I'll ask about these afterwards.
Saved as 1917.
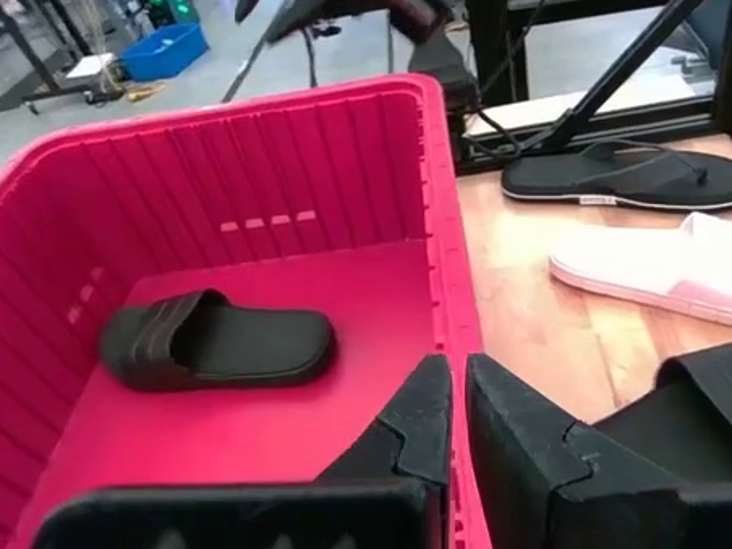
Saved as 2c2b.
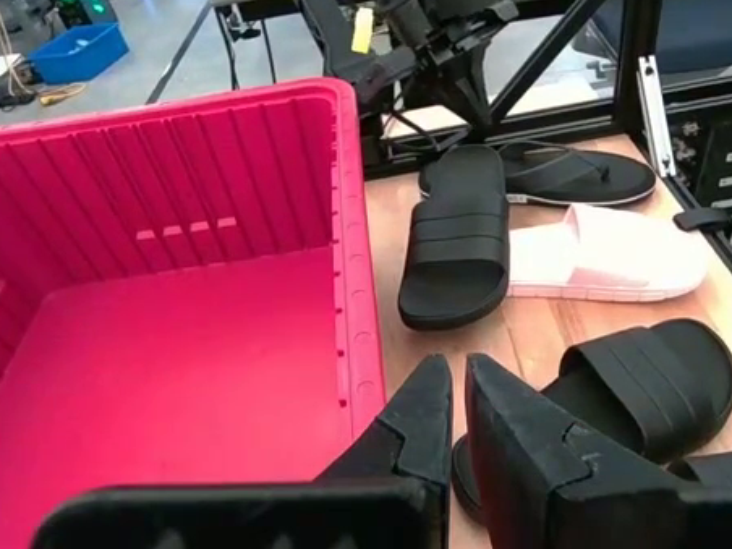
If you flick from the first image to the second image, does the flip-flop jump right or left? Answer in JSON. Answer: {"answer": "right"}
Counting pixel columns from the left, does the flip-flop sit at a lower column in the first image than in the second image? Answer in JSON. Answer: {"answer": "yes"}
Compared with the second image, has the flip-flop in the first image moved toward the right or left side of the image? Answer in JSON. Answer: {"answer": "left"}
